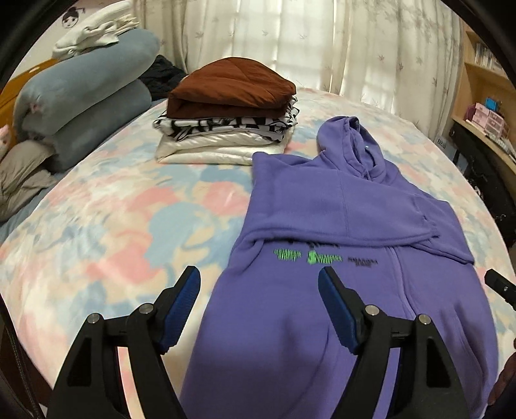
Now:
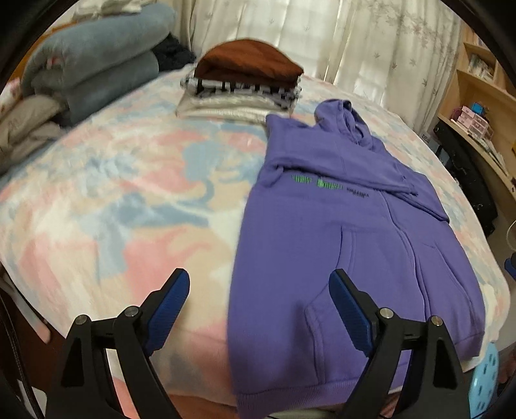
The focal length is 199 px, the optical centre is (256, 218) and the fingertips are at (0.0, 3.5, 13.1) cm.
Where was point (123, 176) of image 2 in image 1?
[91, 255]
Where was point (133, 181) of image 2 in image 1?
[99, 264]
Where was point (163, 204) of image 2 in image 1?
[122, 301]
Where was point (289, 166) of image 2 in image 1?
[270, 238]
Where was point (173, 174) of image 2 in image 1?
[136, 256]
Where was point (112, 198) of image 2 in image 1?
[79, 286]
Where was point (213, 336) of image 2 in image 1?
out of view
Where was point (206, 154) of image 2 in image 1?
[175, 224]
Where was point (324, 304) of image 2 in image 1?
out of view
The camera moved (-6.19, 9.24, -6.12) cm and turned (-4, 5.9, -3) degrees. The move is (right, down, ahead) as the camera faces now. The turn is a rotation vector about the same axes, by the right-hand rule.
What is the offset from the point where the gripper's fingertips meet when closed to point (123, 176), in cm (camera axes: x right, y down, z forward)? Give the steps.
In image 1: (91, 255)
Lens distortion: too large to triangulate
Estimated depth ~ 25.3 cm
Right of the camera ~ -20.7 cm
Down from the camera ~ -6.5 cm
Offset = (right, down, depth) - fingertips = (-20.7, -6.5, 25.3) - (0.0, 3.5, 13.1) = (-20.7, -10.0, 12.2) cm
Would closing now pinch that exact spot? no
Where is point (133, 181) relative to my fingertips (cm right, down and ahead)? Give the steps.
In image 1: (99, 264)
Lens distortion: too large to triangulate
Estimated depth ~ 25.0 cm
Right of the camera ~ -18.1 cm
Down from the camera ~ -5.4 cm
Offset = (right, down, depth) - fingertips = (-18.1, -5.4, 25.0) - (0.0, 3.5, 13.1) = (-18.1, -8.9, 11.9) cm
Would closing now pinch that exact spot? no
